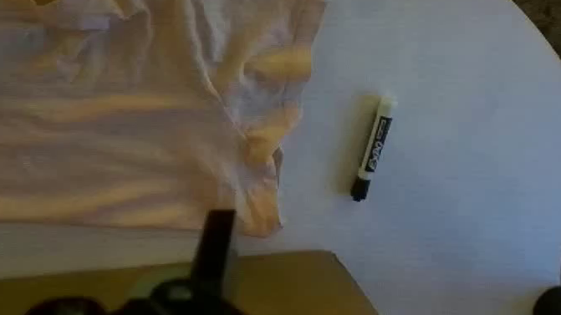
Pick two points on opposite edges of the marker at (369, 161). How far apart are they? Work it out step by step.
Real size ≈ 12.2 cm
Edges: (356, 201), (390, 98)
Apparent size = sqrt((390 - 356)^2 + (201 - 98)^2) = 108 px
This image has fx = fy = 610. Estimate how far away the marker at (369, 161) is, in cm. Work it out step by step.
Depth = focal length * real size / apparent size = 610 * 12.2 / 108 = 68.9 cm
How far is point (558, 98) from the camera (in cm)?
71.6
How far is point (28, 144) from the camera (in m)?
0.569
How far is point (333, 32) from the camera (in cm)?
61.2
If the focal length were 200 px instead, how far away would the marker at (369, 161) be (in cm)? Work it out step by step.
Depth = focal length * real size / apparent size = 200 * 12.2 / 108 = 22.6 cm
